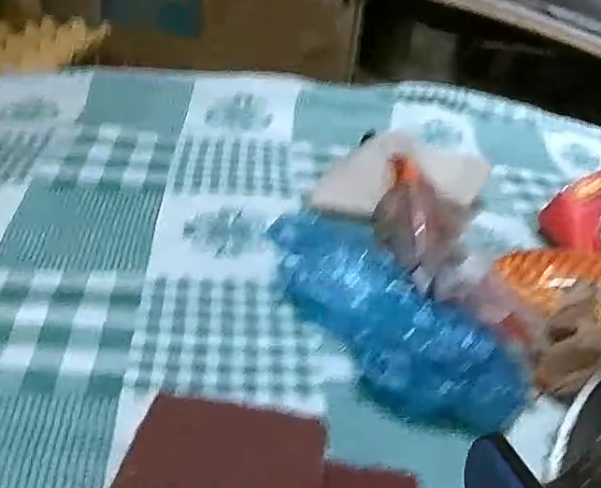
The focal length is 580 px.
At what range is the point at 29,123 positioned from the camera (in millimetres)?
367

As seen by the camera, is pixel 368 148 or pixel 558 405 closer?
pixel 558 405

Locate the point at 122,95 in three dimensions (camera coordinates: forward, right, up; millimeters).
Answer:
(413, -132, 114)

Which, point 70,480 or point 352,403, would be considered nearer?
point 70,480

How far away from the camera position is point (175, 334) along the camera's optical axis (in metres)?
0.238

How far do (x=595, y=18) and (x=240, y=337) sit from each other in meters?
0.872

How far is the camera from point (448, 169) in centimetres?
35.5

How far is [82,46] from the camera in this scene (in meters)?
0.665

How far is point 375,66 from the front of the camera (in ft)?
3.137

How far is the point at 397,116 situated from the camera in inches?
18.20

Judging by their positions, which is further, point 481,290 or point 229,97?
point 229,97

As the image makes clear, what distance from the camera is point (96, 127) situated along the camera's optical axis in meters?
0.377

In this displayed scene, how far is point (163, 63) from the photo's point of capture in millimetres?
776

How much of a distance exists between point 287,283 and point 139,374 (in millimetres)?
77

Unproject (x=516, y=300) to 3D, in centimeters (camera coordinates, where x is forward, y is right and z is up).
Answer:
(23.5, 9.3, -2.3)

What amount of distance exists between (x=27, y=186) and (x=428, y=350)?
0.239m

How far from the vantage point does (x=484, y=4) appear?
76.1cm

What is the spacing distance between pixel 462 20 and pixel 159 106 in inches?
27.32

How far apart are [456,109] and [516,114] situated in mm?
73

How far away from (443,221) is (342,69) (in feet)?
1.725

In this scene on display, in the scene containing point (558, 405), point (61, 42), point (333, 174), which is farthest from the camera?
point (61, 42)

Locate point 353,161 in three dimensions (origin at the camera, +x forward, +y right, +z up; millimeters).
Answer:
(348, 33, 50)

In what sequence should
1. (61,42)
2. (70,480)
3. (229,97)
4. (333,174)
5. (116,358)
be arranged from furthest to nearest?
(61,42)
(229,97)
(333,174)
(116,358)
(70,480)
